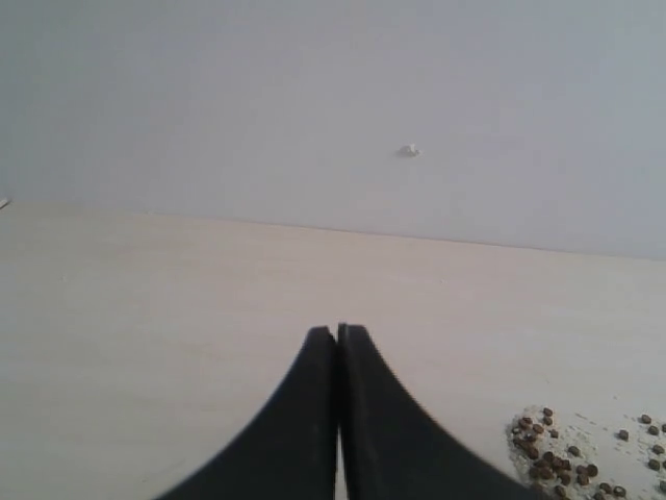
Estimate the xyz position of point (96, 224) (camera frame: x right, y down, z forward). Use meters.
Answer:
(-0.302, -0.003, 0.664)

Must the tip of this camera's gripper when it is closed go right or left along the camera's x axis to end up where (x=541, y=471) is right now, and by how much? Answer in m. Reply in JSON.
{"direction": "right", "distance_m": 0.152}

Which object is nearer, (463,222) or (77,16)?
(77,16)

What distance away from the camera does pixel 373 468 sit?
0.211 ft

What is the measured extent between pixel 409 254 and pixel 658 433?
342 mm

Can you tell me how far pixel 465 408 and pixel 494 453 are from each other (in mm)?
46

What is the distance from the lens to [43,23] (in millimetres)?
605

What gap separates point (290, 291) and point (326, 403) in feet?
1.614

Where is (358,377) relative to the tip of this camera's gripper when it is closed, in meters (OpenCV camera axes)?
(0.003, -0.005, -0.029)

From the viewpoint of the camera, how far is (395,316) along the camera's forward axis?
55.0 cm

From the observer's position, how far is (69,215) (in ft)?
2.232

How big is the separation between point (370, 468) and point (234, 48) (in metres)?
0.629

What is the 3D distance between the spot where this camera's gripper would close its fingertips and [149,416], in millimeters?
318

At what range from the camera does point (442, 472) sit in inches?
2.48

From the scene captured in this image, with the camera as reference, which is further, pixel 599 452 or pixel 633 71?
pixel 633 71

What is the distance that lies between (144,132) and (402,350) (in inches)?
16.94

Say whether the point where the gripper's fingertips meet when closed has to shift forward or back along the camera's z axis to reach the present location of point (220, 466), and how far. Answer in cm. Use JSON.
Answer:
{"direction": "back", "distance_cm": 5.3}

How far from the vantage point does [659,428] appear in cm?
43.6

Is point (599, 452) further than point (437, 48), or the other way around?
point (437, 48)

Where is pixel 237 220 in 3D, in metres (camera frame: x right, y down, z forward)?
(-0.133, -0.009, 0.730)

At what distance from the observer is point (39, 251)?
0.586 meters

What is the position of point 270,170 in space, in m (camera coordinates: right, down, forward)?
(-0.084, -0.077, 0.700)

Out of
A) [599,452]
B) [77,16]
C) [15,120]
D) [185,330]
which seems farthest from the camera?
[15,120]

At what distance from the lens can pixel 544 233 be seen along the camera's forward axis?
764 millimetres

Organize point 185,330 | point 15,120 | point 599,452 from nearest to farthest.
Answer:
point 599,452, point 185,330, point 15,120

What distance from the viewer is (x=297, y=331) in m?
0.503

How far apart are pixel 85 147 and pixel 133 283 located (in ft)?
0.773
